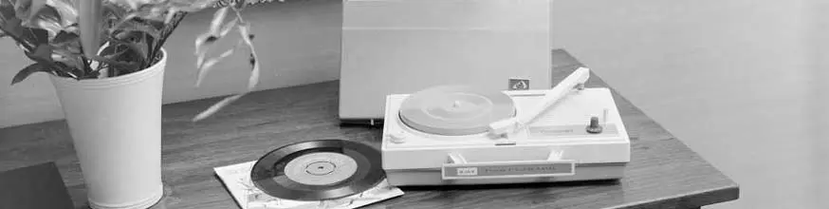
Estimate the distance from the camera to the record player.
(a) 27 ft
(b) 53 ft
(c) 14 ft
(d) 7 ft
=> (d) 7 ft
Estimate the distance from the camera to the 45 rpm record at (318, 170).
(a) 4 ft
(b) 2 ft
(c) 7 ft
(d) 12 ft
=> (c) 7 ft
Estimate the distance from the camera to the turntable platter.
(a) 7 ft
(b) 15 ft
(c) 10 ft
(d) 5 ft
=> (a) 7 ft
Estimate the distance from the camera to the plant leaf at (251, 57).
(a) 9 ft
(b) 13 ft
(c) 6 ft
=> (c) 6 ft
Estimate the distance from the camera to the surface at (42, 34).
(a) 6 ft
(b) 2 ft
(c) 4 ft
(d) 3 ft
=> (a) 6 ft
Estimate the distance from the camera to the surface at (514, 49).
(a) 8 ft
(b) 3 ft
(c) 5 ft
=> (a) 8 ft
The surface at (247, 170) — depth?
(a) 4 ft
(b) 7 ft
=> (b) 7 ft
